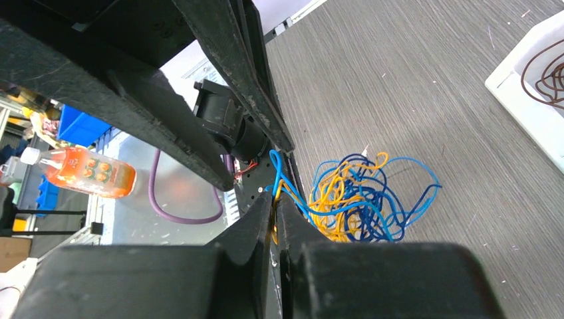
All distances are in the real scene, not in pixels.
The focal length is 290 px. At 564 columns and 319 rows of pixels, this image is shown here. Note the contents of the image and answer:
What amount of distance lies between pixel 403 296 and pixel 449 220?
0.330 meters

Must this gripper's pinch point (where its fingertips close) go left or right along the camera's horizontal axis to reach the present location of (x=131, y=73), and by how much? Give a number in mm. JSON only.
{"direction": "left", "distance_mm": 58}

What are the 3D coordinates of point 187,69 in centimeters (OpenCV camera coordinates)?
(-22.1, -22.7, 69.4)

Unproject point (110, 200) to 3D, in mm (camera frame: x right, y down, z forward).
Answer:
(-420, 93, 715)

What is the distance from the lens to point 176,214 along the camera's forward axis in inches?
21.94

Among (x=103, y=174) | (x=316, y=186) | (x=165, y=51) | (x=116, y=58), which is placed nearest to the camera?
(x=116, y=58)

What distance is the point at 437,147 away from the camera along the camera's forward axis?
13.39 inches

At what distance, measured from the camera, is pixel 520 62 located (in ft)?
0.900

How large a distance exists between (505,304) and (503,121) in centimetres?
18.7

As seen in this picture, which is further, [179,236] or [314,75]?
[179,236]

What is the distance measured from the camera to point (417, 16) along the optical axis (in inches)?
16.33

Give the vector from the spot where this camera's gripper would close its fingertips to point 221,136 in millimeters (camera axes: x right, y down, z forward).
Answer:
(-72, -53, 232)

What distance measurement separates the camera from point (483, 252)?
28.4cm

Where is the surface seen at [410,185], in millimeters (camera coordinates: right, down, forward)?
(157, 26, 343)

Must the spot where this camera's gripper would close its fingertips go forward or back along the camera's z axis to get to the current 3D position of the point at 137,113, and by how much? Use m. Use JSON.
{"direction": "back", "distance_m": 0.040}

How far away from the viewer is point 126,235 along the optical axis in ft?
2.057

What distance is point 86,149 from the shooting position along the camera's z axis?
595 millimetres

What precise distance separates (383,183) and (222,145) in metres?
0.216

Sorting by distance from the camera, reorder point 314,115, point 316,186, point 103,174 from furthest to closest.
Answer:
point 103,174 > point 314,115 > point 316,186

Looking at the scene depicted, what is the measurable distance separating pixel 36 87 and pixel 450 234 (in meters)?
0.352

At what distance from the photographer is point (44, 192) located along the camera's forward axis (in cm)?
302.1

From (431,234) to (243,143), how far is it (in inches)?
10.81

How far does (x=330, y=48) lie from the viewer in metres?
0.487

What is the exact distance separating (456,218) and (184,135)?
302mm

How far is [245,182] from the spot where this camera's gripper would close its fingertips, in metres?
0.333

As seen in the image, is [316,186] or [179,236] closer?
[316,186]
